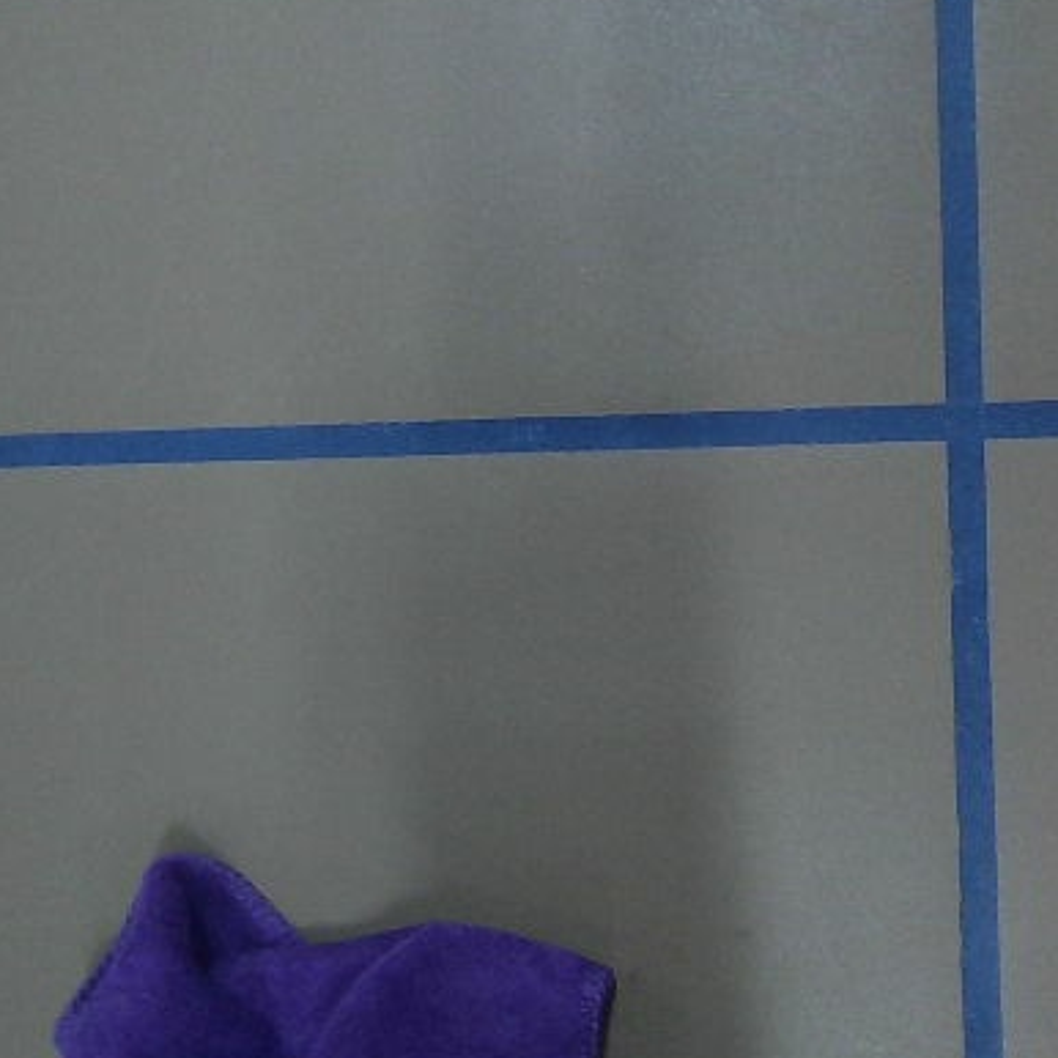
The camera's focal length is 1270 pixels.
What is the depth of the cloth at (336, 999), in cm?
34.5
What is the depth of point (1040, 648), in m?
0.337
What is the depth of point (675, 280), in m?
0.354
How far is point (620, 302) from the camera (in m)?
0.355
